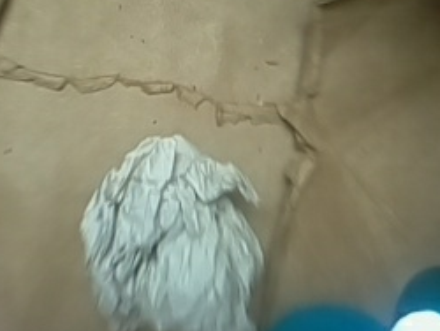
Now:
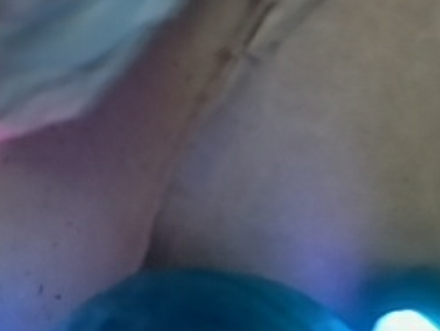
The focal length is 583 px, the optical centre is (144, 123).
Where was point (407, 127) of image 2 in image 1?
[340, 218]
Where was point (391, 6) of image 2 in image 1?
[324, 180]
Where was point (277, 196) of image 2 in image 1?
[301, 250]
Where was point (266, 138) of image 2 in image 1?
[293, 231]
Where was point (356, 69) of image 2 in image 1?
[317, 203]
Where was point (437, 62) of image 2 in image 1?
[344, 194]
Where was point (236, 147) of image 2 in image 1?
[284, 236]
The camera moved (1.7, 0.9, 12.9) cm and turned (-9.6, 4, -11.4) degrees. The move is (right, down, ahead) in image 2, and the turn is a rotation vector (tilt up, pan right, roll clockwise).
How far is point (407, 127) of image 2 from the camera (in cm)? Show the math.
Match in image 1: (340, 218)
Lens distortion: small
With the camera's turn undone = (340, 218) rotated by (9.6, -4, 11.4) degrees = (281, 151)
Parallax in x = 281 - 407 = -126 px
Pixels from centre = 281 - 144 = 137 px
Depth = (focal length * move right - pixels from centre * move ahead) / parallax = (583 * 1.7 - 137 * 12.9) / (-126) = (991.1 - 1767.3) / (-126) = -776.2 / (-126) = 6.2 cm
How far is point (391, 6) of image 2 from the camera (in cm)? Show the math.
Match in image 1: (324, 180)
Lens distortion: small
With the camera's turn undone = (324, 180) rotated by (9.6, -4, 11.4) degrees = (275, 112)
Parallax in x = 275 - 391 = -116 px
Pixels from centre = 275 - 144 = 131 px
Depth = (focal length * move right - pixels from centre * move ahead) / parallax = (583 * 1.7 - 131 * 12.9) / (-116) = (991.1 - 1689.9) / (-116) = -698.8 / (-116) = 6.0 cm
